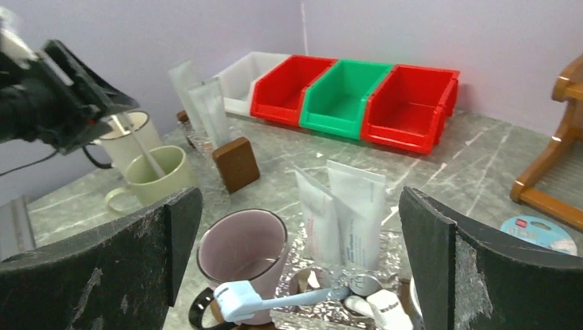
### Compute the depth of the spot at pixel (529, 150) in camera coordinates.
~0.515 m.

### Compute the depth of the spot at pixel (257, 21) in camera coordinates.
~0.816 m.

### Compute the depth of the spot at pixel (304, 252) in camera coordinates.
~0.324 m.

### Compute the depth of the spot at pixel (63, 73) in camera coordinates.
~0.385 m.

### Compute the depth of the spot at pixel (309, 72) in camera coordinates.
~0.758 m.

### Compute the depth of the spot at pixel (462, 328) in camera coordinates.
~0.086 m.

